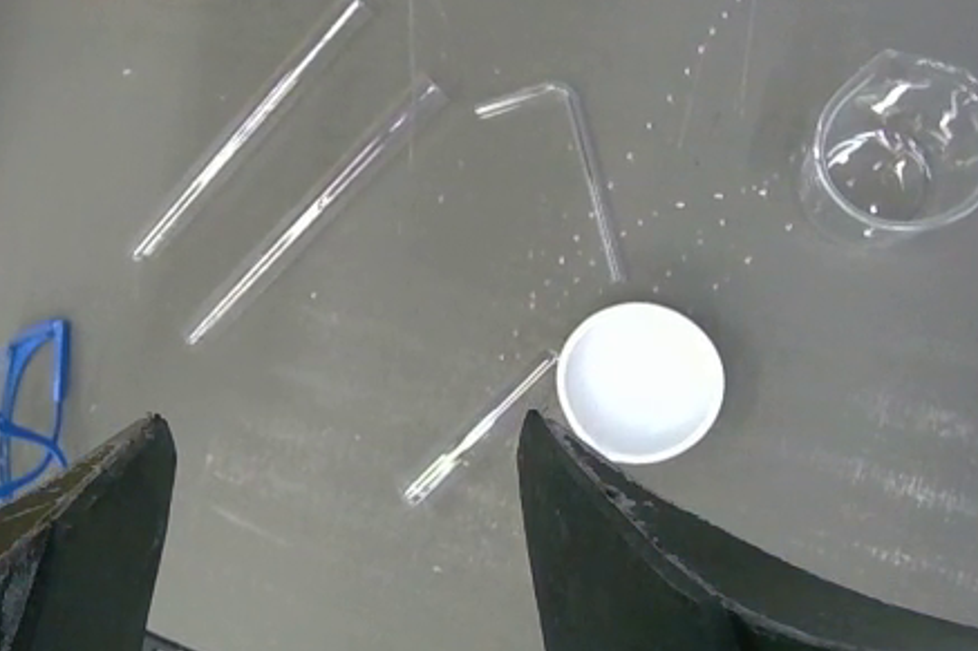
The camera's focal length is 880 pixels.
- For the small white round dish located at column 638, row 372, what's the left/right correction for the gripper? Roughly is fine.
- Right: 5 in.
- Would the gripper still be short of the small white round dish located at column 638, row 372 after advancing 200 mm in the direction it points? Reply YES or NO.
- NO.
